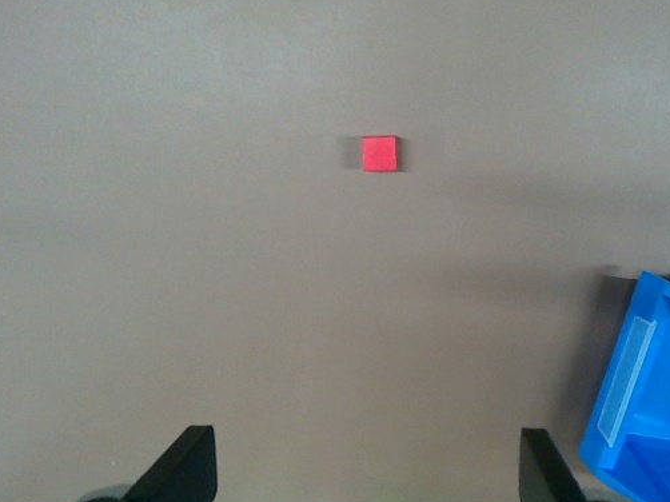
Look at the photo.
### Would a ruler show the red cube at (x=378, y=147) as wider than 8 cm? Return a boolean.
false

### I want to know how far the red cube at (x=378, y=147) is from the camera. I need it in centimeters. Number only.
53.7

